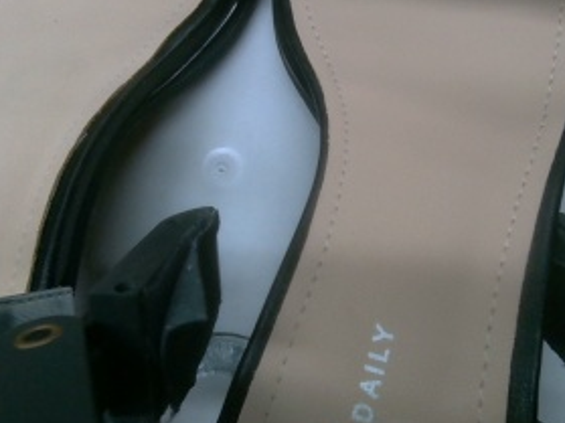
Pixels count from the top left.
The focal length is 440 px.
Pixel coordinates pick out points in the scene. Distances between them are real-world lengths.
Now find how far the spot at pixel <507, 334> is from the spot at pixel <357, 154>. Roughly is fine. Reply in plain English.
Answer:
The estimated distance from the spot at pixel <507, 334> to the spot at pixel <357, 154> is 2 inches.
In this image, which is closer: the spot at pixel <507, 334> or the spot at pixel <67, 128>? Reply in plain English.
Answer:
From the camera's viewpoint, the closer of the spot at pixel <507, 334> and the spot at pixel <67, 128> is the spot at pixel <507, 334>.
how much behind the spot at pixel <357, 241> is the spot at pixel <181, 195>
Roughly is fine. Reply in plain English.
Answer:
From the camera, the spot at pixel <181, 195> is more distant than the spot at pixel <357, 241> by 2 inches.
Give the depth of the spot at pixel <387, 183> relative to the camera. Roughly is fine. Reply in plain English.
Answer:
The depth of the spot at pixel <387, 183> is 4 inches.
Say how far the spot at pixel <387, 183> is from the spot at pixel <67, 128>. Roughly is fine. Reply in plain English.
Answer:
The segment joining the spot at pixel <387, 183> and the spot at pixel <67, 128> has a length of 3 inches.
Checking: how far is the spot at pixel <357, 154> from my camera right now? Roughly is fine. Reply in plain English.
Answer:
The depth of the spot at pixel <357, 154> is 4 inches.
